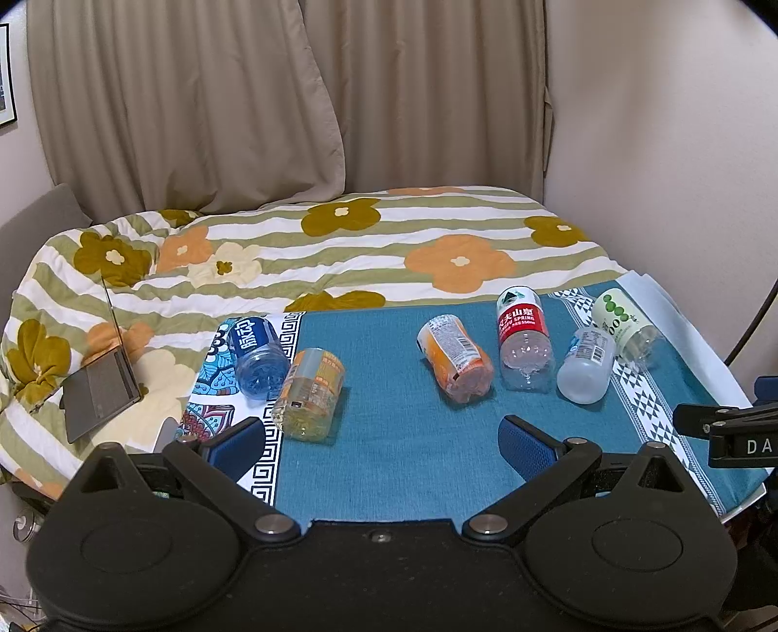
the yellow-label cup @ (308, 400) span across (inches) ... 2.1
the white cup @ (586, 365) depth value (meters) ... 0.330
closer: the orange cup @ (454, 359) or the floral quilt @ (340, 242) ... orange cup
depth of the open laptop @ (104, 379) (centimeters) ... 66.6
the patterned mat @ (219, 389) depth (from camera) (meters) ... 0.410
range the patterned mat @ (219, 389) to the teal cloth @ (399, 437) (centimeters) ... 22.7
